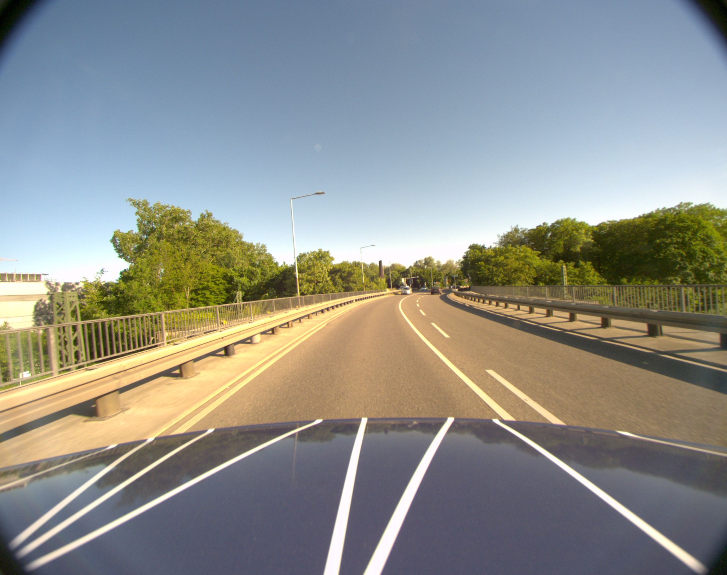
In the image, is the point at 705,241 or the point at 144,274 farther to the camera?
the point at 705,241

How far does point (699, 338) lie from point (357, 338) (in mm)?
7595

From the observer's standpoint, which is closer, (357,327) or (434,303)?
(357,327)

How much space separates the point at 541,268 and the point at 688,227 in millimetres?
27329

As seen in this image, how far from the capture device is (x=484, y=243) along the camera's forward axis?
75.6 metres

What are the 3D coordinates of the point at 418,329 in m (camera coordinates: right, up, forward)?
(2.06, -1.49, 9.83)

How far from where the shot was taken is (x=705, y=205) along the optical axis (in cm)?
5873

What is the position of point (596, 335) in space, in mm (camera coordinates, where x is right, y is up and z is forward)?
(6564, -1289, 7240)

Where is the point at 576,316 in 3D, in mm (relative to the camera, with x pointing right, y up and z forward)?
(6792, -827, 8184)

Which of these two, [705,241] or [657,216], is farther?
[657,216]

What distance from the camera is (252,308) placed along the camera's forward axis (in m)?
12.4

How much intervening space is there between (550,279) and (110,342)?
64.0m

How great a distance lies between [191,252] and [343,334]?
44020 mm

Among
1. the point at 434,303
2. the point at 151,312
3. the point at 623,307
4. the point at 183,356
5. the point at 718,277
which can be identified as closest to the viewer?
the point at 183,356

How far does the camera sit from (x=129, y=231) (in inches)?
2234

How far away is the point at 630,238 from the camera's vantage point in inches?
2304

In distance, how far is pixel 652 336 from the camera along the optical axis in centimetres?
612

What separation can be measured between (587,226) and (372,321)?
74.0 meters

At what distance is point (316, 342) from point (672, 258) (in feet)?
244

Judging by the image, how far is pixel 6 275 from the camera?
218 ft

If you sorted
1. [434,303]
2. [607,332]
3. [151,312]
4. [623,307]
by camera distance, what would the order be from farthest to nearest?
1. [151,312]
2. [434,303]
3. [623,307]
4. [607,332]

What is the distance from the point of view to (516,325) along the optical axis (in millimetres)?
9957

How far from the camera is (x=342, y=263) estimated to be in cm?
4667
